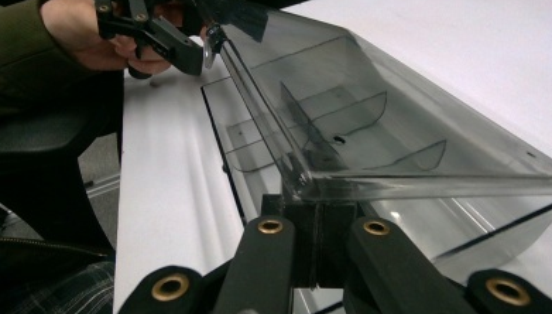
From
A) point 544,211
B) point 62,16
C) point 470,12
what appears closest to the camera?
point 544,211

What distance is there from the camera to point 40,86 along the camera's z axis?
28.7 cm

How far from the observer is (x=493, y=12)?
32.4 cm

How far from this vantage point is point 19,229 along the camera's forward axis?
1107 millimetres

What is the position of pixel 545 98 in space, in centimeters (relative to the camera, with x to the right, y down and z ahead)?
(19.4, -4.2, 22.0)

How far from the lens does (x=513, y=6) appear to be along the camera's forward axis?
32.4 cm

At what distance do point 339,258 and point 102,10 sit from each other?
0.221 m

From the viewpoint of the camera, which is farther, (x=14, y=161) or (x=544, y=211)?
(x=14, y=161)

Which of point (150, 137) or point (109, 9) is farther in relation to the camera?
point (150, 137)

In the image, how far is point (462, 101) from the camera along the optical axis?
9.21 inches

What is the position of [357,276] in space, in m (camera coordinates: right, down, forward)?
(0.018, 0.026, 0.066)

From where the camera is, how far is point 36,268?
0.269 meters

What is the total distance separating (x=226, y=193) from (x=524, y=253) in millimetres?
169

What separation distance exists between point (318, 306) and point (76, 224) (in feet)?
1.217

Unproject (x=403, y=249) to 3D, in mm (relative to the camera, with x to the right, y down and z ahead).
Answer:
(25, 19, 62)

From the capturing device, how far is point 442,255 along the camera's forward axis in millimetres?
102

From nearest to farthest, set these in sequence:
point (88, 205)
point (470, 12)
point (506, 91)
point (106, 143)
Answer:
point (506, 91) < point (470, 12) < point (88, 205) < point (106, 143)

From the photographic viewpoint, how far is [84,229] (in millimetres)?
406

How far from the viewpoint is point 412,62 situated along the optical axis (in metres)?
0.283

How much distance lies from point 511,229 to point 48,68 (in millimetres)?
355

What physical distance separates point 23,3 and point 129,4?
121 millimetres

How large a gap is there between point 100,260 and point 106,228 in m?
0.852

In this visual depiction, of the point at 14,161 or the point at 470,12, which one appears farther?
the point at 470,12
